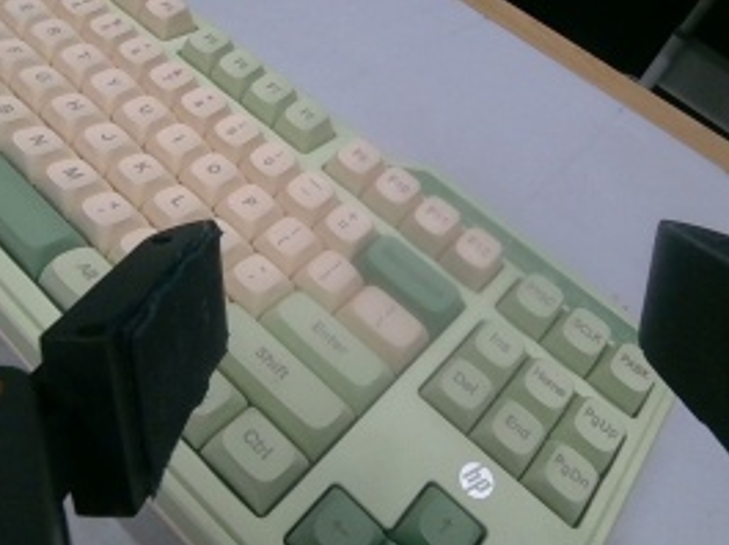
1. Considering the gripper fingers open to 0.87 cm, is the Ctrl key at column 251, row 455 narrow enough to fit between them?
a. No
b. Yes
a
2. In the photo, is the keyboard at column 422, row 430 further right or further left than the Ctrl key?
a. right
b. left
a
